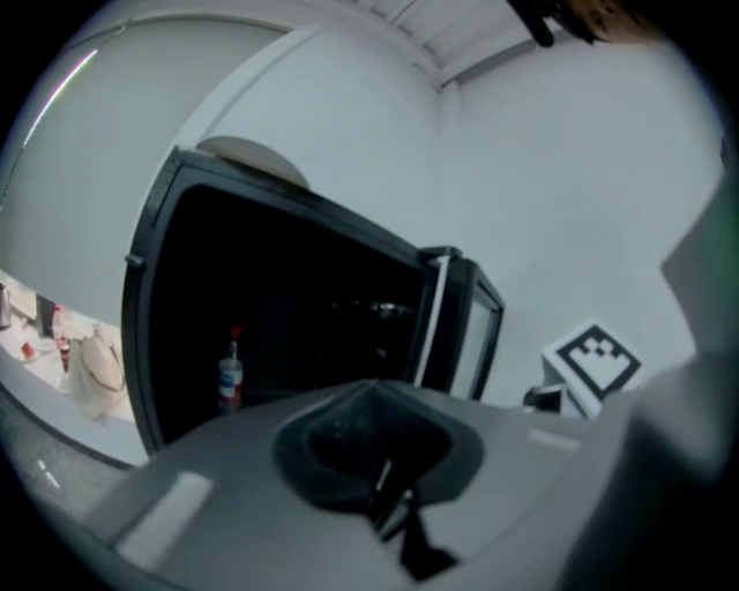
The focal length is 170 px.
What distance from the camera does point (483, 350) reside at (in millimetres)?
462

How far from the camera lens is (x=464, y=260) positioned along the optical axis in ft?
0.780

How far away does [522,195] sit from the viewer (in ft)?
1.524

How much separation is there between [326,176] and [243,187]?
1.579 ft

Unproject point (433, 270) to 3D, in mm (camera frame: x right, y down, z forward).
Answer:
(101, -42, 275)

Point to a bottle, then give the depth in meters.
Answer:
[230, 374], 0.306 meters

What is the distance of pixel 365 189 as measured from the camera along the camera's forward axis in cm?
57.0

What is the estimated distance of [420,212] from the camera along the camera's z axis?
2.354ft

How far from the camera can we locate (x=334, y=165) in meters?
0.503

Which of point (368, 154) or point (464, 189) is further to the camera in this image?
point (464, 189)

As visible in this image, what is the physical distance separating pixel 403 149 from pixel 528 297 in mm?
786

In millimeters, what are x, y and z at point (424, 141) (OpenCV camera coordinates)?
(276, -819, 718)

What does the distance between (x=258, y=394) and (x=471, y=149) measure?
4.255 feet

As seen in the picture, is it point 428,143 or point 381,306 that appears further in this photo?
point 428,143

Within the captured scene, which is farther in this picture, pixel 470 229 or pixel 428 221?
pixel 428 221

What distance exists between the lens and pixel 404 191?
0.663 meters

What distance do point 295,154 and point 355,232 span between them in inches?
19.98

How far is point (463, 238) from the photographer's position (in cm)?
63.3
